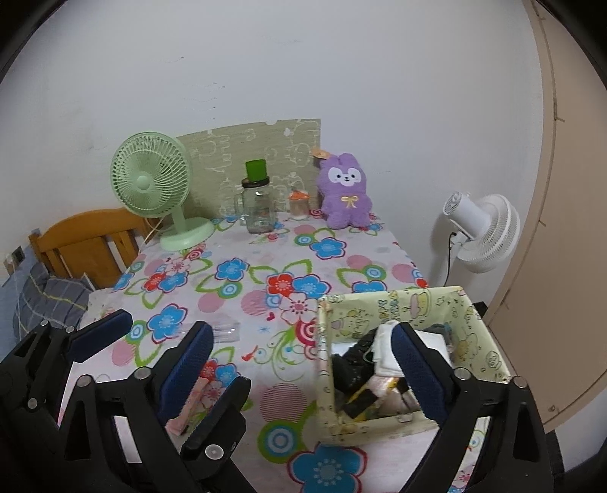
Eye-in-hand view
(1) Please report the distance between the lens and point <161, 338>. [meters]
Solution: Estimated at 0.328 meters.
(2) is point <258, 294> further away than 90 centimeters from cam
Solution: No
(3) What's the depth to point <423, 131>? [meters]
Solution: I'd say 0.591 meters.
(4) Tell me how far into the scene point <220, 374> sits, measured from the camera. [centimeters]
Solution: Depth: 28.2 centimeters.
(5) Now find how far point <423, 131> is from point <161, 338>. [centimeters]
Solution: Around 87.2 centimeters.
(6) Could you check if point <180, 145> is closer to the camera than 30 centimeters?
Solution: No
